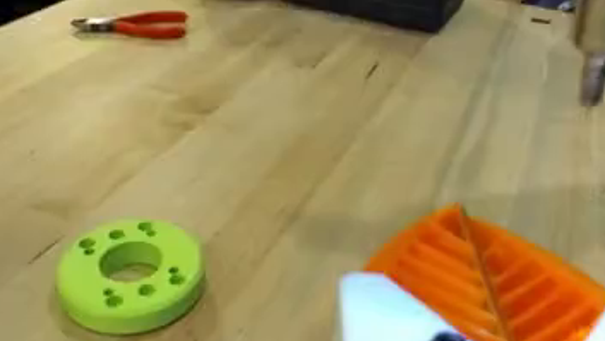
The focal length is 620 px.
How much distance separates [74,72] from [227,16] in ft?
0.76

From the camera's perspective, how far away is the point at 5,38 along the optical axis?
714 mm

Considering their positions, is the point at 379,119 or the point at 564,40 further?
the point at 564,40

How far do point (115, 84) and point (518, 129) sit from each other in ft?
1.31

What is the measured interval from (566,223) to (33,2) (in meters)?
2.67

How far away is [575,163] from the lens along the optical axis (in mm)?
554

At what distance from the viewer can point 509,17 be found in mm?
875

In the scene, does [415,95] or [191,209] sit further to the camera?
[415,95]

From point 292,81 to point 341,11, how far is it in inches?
8.77

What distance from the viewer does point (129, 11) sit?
808mm

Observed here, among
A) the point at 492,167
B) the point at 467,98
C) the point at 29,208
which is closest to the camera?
the point at 29,208

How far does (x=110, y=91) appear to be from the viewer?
0.62m

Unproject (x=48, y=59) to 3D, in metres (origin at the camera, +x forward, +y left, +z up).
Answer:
(0.676, 0.270, 0.118)

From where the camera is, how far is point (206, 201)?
0.48m

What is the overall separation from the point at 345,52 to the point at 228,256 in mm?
380

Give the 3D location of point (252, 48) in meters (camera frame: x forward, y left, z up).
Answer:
(0.728, 0.057, 0.140)

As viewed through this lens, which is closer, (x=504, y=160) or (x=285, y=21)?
(x=504, y=160)

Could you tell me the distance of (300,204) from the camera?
1.571ft

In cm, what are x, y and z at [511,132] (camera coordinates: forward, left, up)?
(59.3, -19.9, 3.5)

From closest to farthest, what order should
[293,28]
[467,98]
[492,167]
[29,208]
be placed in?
[29,208] → [492,167] → [467,98] → [293,28]

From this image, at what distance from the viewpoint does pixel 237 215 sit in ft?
1.52

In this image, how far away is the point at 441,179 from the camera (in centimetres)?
52.0

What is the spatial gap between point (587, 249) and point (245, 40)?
45.5cm
